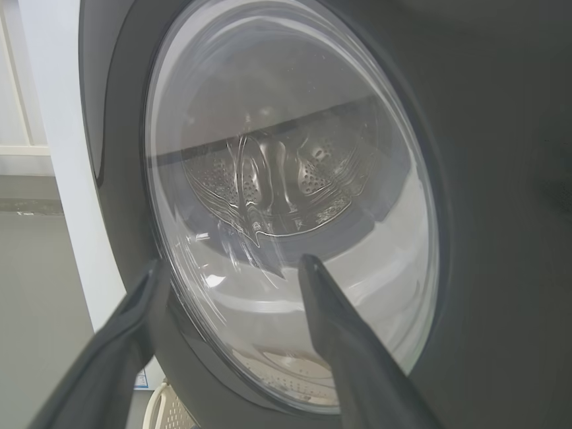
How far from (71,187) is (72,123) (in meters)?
0.085

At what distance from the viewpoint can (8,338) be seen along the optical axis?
62.7cm

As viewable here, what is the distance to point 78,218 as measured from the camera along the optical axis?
0.407 metres

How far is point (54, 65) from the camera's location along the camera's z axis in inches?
12.52

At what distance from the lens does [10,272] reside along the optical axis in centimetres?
79.9

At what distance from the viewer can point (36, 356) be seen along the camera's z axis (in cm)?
60.5

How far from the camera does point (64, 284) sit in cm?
78.9

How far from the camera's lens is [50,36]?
0.305 metres

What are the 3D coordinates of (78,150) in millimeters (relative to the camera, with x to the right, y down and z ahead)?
(-249, -76, 365)

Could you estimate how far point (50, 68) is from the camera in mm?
319

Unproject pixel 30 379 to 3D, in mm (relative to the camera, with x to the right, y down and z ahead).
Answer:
(-483, 316, 561)

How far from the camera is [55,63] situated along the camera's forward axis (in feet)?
1.042

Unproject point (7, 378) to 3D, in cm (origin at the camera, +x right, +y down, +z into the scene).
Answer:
(-52.6, 31.4, 55.4)
